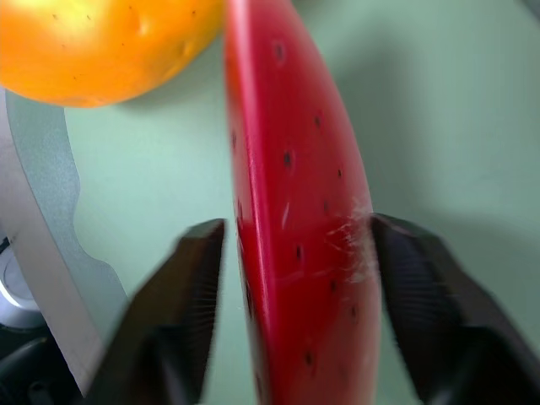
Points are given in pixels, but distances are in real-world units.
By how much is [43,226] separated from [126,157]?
2.45 inches

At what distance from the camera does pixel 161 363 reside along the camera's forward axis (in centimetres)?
6.2

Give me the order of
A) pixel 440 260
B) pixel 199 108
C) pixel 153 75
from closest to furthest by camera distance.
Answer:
1. pixel 440 260
2. pixel 153 75
3. pixel 199 108

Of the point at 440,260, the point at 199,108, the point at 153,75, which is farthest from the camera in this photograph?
the point at 199,108

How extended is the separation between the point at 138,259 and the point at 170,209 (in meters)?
0.028

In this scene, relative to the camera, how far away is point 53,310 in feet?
0.546

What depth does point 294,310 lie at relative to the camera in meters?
0.068

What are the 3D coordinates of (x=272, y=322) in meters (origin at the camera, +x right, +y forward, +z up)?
(0.001, 0.066, -0.024)

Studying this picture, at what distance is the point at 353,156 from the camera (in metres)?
0.099

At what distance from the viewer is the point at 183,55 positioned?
110 mm

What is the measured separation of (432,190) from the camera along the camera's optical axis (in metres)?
0.116

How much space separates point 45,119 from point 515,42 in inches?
7.74

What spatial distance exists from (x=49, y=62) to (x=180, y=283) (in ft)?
0.269

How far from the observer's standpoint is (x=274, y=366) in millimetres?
66

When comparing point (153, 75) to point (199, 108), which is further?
point (199, 108)

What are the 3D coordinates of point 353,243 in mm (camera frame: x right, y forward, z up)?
(23, 89, -11)

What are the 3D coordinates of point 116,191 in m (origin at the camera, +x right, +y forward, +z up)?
(-0.067, 0.150, 0.004)

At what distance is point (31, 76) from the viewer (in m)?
0.104

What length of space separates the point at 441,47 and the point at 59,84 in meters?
0.129

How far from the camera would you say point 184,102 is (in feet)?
0.453

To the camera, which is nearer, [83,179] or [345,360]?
[345,360]

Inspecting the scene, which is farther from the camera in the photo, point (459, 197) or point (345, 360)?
point (459, 197)

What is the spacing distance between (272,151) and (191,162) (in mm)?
77
